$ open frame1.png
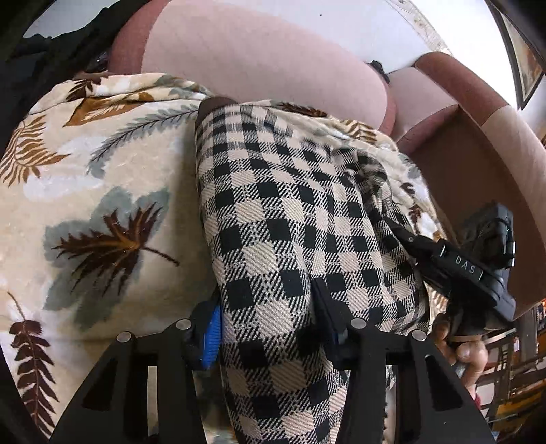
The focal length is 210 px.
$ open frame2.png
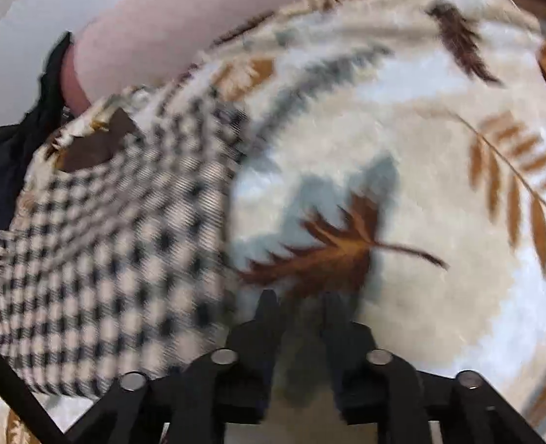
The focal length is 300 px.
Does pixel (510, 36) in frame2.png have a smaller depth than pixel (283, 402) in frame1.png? Nope.
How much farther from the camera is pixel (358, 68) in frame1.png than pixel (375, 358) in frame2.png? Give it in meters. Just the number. 0.334
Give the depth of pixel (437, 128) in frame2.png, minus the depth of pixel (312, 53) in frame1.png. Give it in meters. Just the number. -0.162
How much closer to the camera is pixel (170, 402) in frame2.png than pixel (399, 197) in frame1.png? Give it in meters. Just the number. 0.350
